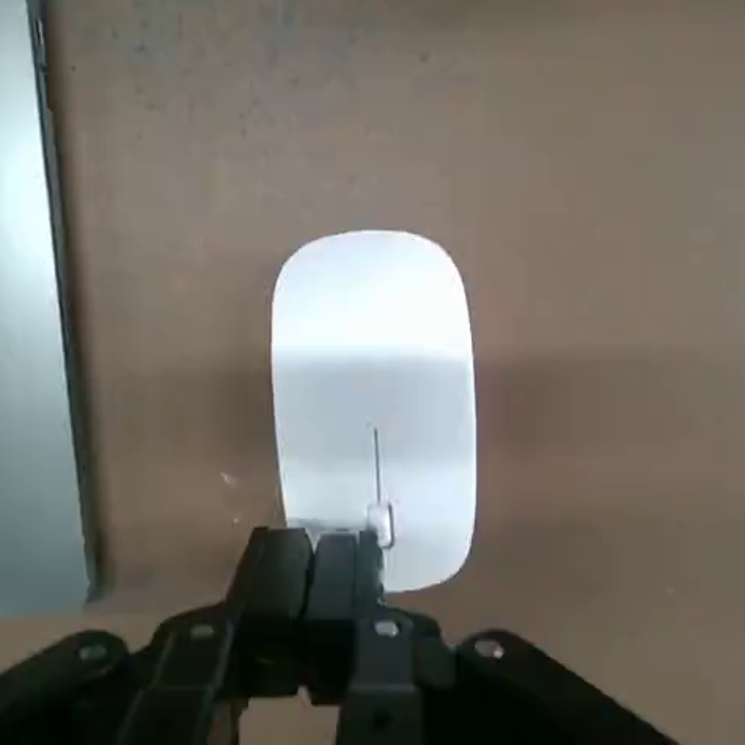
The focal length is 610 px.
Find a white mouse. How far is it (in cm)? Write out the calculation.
Position in the image: (371, 327)
Edge pixels: (274, 411), (475, 411)
Apparent size = 475 - 274 = 201 px
True size ~ 5.9 cm
Distance = focal length * true size / apparent size = 610 * 5.9 / 201 = 17.9 cm
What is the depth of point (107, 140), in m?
0.18
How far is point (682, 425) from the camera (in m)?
0.19
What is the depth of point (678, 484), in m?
0.20
